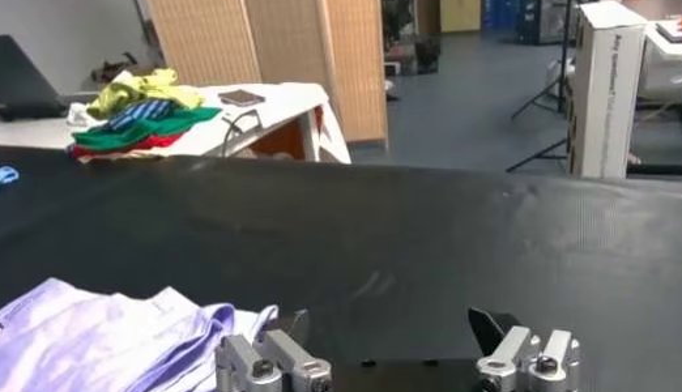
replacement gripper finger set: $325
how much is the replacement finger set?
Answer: The replacement finger set costs $325.
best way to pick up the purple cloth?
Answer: pinch an edge or fold, lift slowly
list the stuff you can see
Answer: purple cloth, black table, two grippers, colorful fabric pile, laptop, white table, wood-toned partition, tall white box, tripod legs
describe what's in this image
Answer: Two metal grippers sit at the edge of a black work surface with a light purple cloth on the left, and a pile of colorful fabric lies on a white table in an office-like room behind.
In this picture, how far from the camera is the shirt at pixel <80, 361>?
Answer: 13.1 in.
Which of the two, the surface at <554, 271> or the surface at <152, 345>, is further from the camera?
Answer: The surface at <554, 271>.
